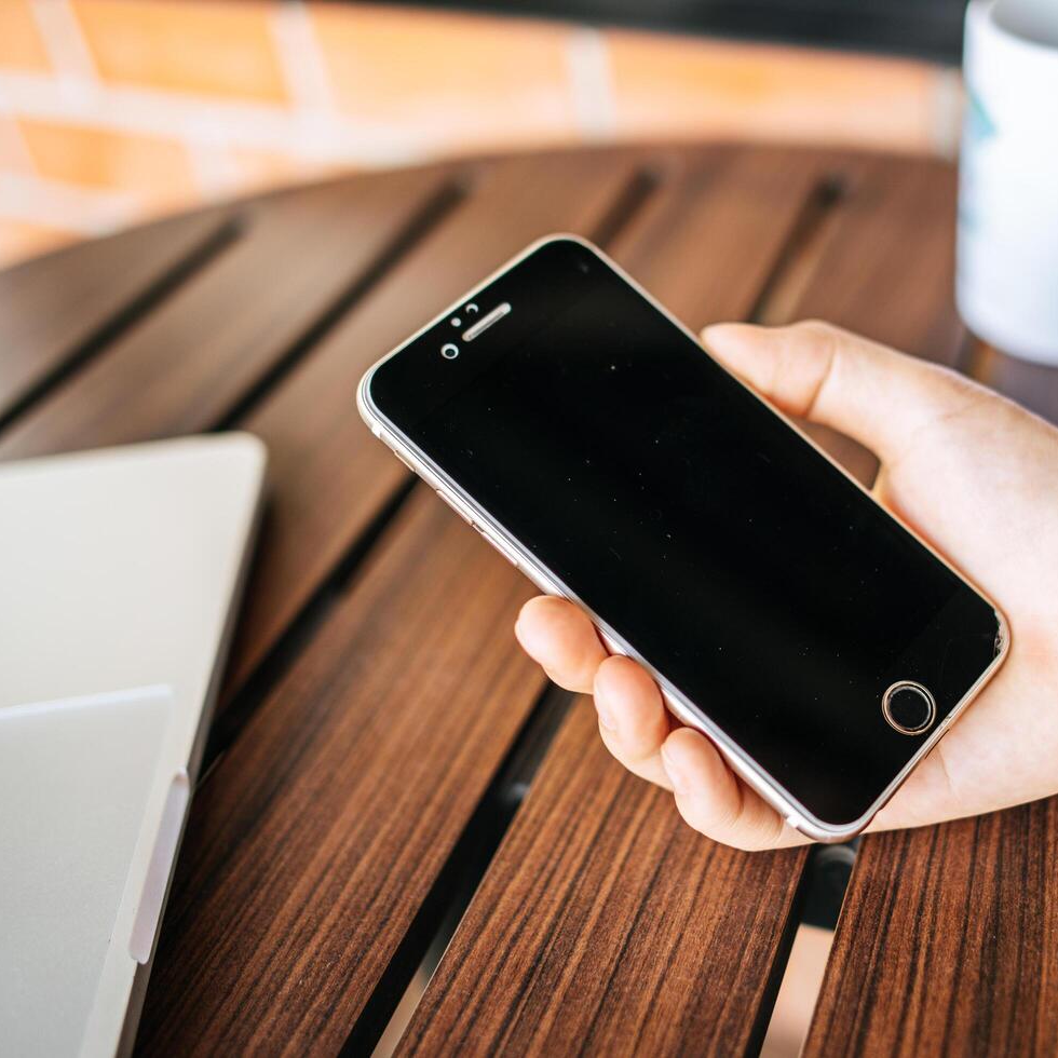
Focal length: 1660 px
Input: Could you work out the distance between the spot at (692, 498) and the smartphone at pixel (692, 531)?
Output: 8 millimeters.
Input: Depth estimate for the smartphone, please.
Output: 344 millimeters.
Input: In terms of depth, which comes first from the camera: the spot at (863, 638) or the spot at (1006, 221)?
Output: The spot at (863, 638).
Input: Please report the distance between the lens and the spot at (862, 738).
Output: 334 millimeters.
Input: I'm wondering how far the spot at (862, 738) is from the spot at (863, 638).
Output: 22 millimeters.
